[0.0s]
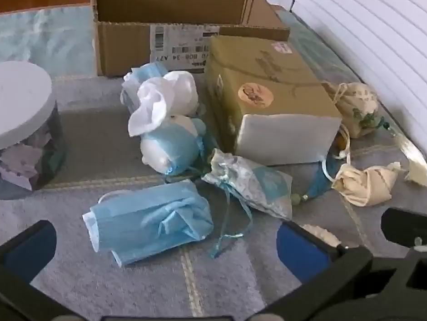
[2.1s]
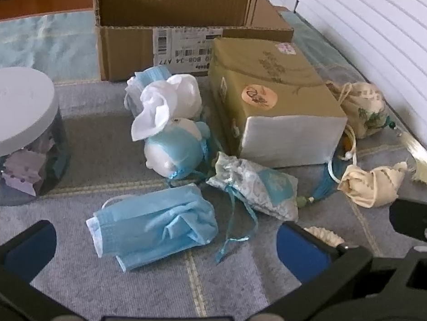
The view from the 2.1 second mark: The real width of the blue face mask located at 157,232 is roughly 0.047 metres.
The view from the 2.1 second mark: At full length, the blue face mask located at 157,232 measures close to 0.082 metres.
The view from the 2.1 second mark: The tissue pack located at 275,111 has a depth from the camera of 0.255 metres.
